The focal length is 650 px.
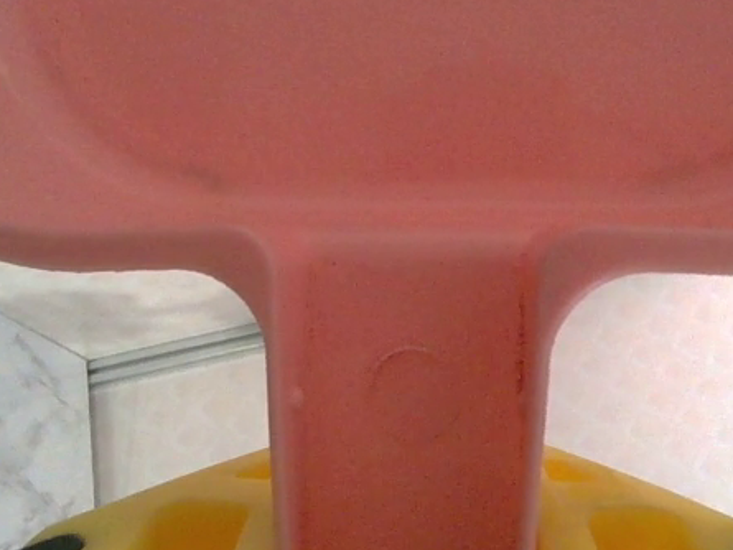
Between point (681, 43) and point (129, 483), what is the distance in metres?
0.904

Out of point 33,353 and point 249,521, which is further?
point 33,353

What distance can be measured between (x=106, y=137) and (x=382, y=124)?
0.038 m

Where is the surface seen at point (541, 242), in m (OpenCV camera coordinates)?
(0.015, -0.003, 0.054)

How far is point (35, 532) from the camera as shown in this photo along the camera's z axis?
67.7 cm

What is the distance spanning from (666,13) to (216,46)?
61 millimetres

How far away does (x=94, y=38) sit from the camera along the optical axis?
0.092 meters

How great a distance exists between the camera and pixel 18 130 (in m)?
0.082

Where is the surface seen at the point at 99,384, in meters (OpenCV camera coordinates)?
(-0.364, 0.150, 0.904)

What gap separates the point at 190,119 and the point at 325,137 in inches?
0.76

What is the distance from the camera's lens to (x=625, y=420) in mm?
851

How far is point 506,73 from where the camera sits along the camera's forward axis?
86 mm

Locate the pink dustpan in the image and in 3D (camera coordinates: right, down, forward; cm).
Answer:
(410, 45), at (0.6, -3.1, 8.7)

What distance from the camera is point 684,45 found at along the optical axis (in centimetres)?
8.3

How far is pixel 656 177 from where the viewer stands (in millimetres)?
84

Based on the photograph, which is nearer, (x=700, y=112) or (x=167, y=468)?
(x=700, y=112)

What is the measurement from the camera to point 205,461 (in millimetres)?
863

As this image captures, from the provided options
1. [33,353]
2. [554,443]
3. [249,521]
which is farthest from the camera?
[554,443]
